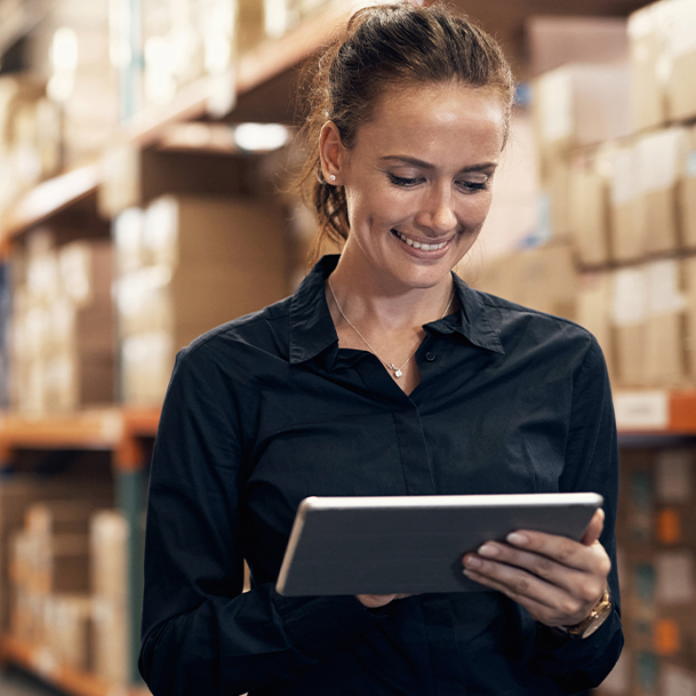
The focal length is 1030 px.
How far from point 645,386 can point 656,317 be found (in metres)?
0.14

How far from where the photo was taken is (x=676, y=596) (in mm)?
2349

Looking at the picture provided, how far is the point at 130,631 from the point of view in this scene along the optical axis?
3584 millimetres

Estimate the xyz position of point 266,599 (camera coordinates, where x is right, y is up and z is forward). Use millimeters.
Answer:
(-89, -276, 1130)

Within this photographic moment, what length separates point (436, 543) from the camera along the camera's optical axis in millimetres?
989

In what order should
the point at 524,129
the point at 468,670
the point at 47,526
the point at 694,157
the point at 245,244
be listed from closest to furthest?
1. the point at 468,670
2. the point at 694,157
3. the point at 524,129
4. the point at 245,244
5. the point at 47,526

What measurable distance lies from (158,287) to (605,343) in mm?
1767

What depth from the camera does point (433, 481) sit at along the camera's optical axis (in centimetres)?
116

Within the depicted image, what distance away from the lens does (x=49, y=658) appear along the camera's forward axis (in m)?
4.40

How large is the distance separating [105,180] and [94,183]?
183 mm

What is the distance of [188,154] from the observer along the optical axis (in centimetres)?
372

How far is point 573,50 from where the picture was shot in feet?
8.31

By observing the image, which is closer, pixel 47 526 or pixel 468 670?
pixel 468 670

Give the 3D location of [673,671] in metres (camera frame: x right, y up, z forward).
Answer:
(0.74, -0.74, 2.34)

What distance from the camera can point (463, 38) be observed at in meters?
1.21

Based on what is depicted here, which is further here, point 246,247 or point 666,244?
point 246,247

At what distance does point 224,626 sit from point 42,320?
3687 mm

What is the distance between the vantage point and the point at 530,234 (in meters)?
2.82

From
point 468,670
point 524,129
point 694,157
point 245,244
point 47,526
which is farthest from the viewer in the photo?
point 47,526

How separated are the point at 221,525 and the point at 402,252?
0.38 meters

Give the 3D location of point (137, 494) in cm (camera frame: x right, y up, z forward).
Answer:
(-74, -51, 360)

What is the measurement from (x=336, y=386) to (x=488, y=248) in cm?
175

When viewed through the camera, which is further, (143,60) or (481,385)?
(143,60)
